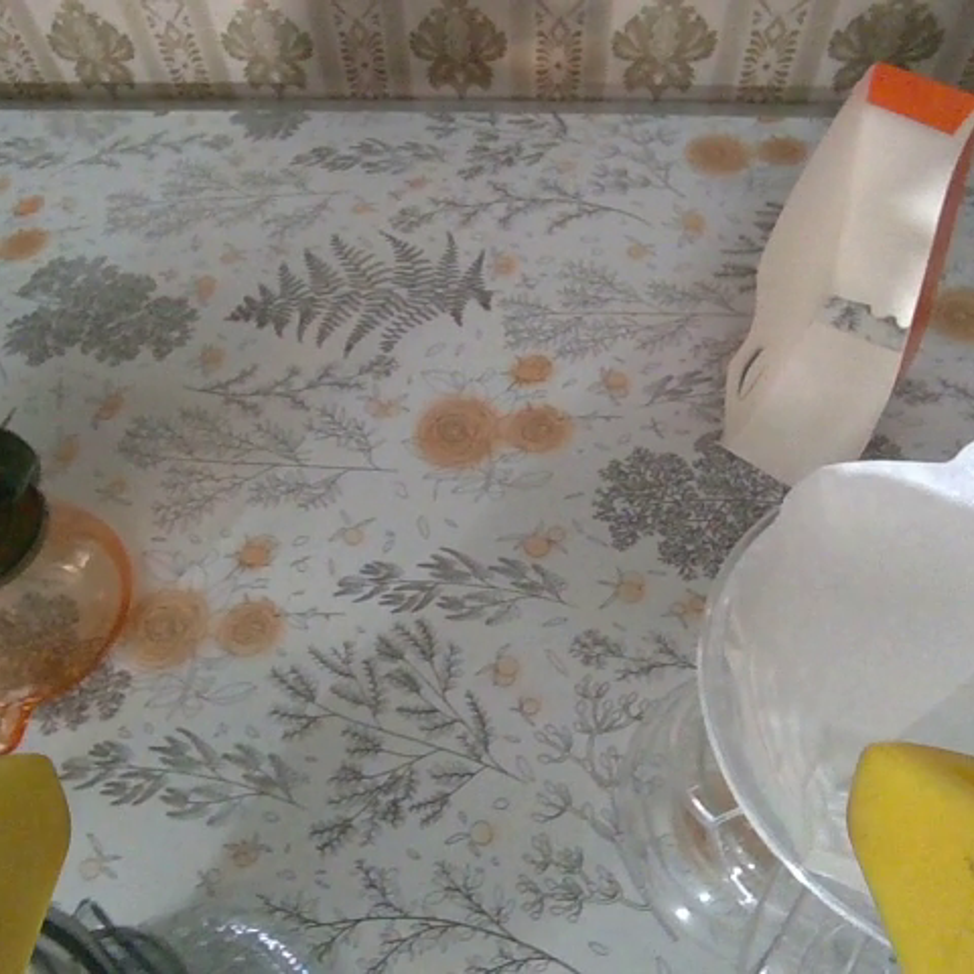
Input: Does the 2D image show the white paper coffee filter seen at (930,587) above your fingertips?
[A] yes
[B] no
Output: A
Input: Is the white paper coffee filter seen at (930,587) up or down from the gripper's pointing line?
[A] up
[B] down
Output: B
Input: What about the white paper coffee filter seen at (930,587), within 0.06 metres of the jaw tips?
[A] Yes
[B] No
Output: B
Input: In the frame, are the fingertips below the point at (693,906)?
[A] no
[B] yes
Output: A
